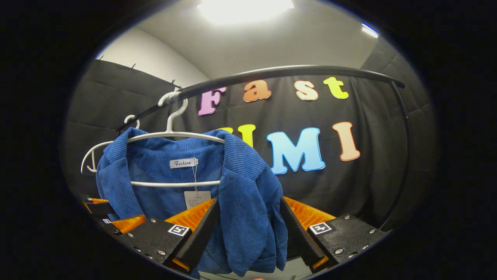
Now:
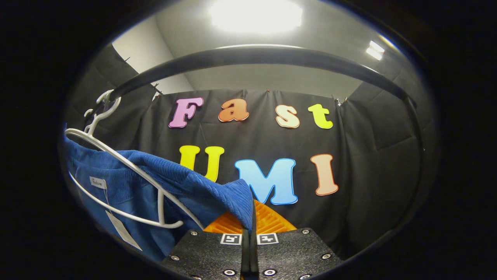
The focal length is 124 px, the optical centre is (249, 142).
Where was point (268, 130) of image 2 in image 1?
[290, 104]
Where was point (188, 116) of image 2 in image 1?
[215, 103]
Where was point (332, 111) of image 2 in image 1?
[346, 82]
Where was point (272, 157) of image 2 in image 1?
[298, 127]
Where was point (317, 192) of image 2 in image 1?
[342, 157]
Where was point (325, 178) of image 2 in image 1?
[347, 144]
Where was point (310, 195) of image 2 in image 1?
[335, 160]
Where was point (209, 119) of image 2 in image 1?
[235, 102]
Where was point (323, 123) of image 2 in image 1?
[339, 94]
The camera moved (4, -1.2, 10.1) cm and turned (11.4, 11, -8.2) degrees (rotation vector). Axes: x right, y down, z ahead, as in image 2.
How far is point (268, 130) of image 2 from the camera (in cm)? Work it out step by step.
Same point in image 1: (290, 104)
Lens distortion: too large to triangulate
Depth by eye ≈ 81.5 cm
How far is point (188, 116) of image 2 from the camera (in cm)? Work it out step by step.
Same point in image 1: (215, 103)
Lens distortion: too large to triangulate
Depth by eye ≈ 86.3 cm
